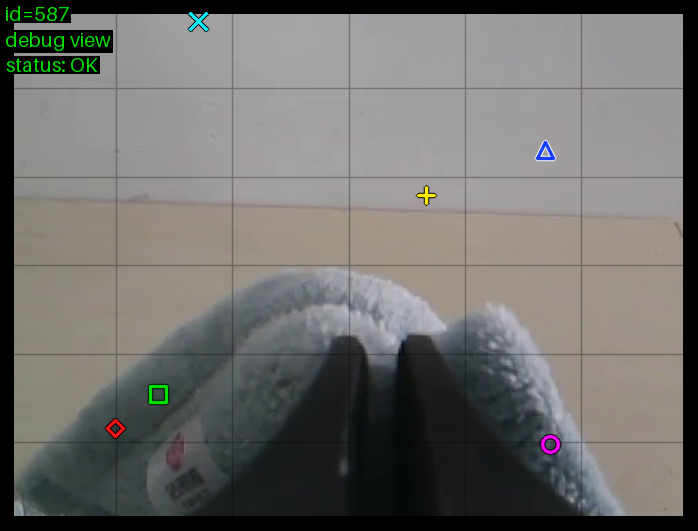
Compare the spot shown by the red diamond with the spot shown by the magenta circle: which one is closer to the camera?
the spot shown by the magenta circle

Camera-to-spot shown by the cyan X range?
roughly 57.9 cm

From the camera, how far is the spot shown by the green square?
roughly 13.9 cm

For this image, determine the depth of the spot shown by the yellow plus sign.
roughly 71.2 cm

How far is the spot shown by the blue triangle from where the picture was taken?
roughly 66.4 cm

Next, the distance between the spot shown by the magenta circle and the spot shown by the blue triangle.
roughly 59.3 cm

